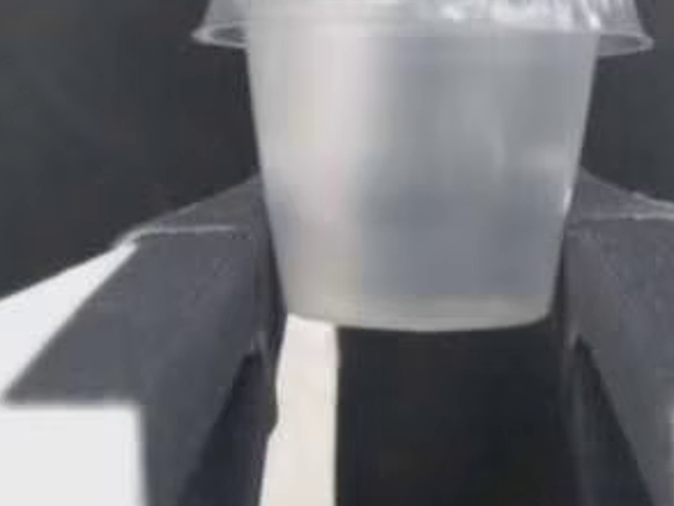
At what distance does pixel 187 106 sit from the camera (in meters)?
0.186

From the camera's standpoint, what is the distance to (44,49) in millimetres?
188

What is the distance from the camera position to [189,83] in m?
0.186

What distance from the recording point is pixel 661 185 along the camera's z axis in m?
0.182

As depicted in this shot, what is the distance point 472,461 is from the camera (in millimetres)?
174

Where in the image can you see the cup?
(422, 136)

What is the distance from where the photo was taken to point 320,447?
0.175 m

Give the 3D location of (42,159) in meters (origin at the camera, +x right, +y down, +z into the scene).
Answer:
(-0.036, -0.012, 0.185)

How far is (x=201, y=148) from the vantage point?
0.184m

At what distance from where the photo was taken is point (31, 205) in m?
0.183

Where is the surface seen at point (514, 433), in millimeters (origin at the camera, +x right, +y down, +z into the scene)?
(21, 21, 174)
